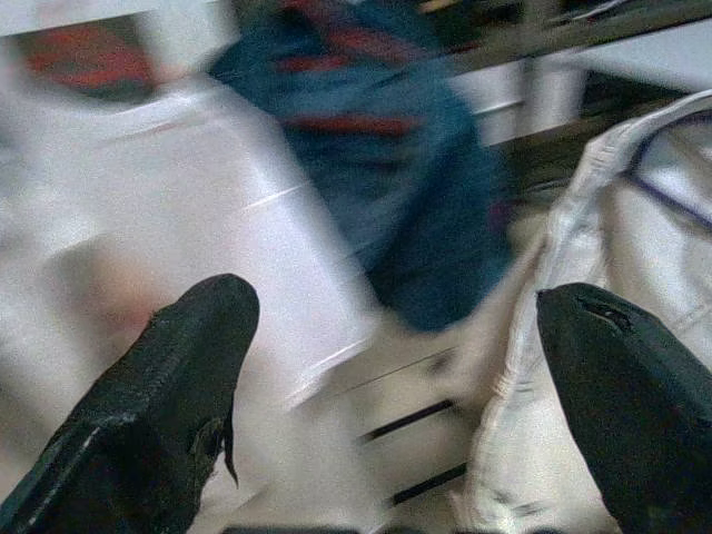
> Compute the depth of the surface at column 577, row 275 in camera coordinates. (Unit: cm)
33.6 cm
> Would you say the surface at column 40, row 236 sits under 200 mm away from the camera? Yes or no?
no
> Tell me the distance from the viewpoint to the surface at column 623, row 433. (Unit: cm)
7.4 cm
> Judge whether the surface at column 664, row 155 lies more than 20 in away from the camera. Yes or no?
no
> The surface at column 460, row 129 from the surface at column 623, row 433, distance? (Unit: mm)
358 mm
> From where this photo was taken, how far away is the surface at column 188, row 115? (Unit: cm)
33.7 cm
